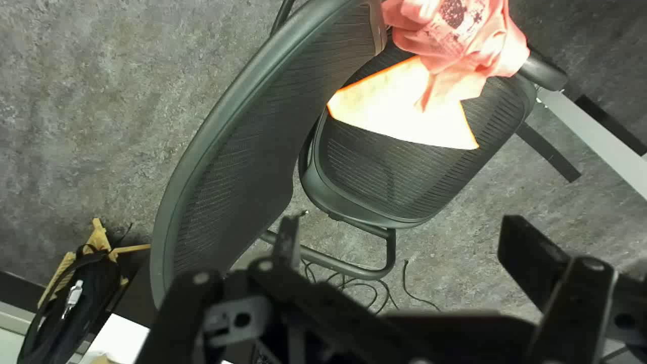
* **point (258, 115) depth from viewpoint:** 14.0 in
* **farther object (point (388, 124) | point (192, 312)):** Point (388, 124)
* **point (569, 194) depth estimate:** 56.7 in
